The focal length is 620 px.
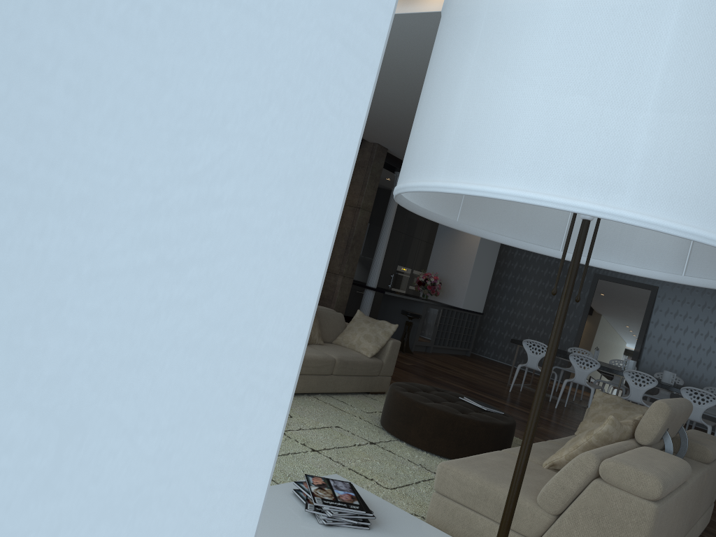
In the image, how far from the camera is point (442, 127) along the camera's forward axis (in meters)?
0.95

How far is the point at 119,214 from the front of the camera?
20cm

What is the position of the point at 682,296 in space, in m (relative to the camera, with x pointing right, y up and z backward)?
(5.98, -0.52, -11.44)

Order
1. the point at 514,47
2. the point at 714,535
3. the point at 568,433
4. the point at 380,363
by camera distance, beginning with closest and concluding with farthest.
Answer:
the point at 514,47, the point at 714,535, the point at 380,363, the point at 568,433

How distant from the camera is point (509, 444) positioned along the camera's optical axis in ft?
15.6

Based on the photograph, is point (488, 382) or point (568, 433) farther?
point (488, 382)

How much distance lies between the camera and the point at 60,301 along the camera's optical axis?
19 centimetres

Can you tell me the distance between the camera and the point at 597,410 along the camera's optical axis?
4897 mm

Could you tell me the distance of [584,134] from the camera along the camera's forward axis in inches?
31.5

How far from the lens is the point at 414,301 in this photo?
11.1 meters

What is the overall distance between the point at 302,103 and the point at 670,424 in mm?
3672

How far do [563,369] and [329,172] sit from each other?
34.9 ft

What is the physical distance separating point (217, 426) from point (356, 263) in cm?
886

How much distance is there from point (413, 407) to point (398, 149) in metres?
5.12

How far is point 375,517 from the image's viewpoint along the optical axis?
8.41 ft

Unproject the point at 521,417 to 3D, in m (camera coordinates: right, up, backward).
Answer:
(1.91, -1.74, -7.25)

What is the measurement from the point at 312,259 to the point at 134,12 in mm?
123

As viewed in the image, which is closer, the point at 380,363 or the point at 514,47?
the point at 514,47

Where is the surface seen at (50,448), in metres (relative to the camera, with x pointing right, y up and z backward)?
(-0.10, -0.06, -0.20)

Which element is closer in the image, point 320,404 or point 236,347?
point 236,347

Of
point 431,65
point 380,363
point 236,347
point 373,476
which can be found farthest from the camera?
point 380,363

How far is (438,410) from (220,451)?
4.45 metres

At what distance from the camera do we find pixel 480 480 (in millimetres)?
2992
